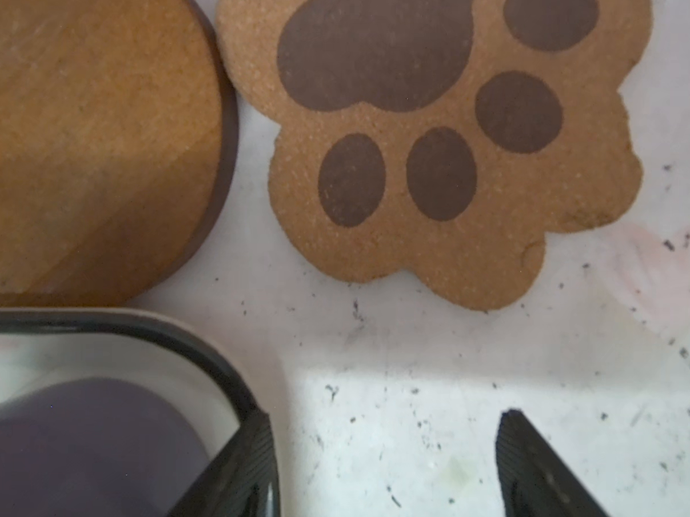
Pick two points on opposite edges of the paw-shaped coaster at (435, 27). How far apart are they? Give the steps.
Real size: about 11.2 cm
Edges: (226, 64), (617, 88)
Size in pixels = sqrt((617 - 226)^2 + (88 - 64)^2) = 392 px
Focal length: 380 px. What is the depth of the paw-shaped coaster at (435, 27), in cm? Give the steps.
Distance = focal length * real size / size in pixels = 380 * 11.2 / 392 = 10.9 cm
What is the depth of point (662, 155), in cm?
11.3
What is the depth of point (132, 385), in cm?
12.1
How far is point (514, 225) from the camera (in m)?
0.112
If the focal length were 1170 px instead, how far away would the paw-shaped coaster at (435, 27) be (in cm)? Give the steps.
Distance = focal length * real size / size in pixels = 1170 * 11.2 / 392 = 33.4 cm
